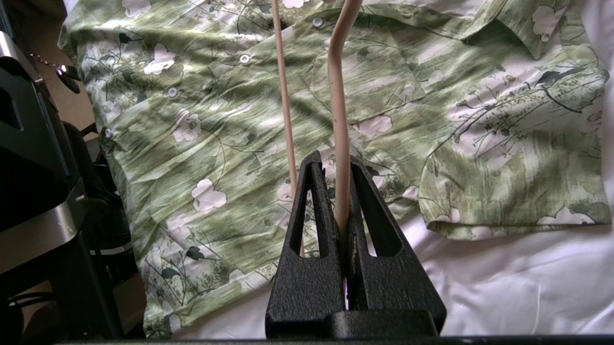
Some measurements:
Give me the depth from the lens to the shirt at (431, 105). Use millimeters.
347

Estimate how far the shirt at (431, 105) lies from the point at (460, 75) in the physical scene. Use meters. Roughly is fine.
0.05

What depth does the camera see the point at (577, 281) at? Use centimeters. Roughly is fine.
28

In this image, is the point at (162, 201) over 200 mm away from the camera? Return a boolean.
true

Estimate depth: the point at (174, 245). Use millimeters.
362

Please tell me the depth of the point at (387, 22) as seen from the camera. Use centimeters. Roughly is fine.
37

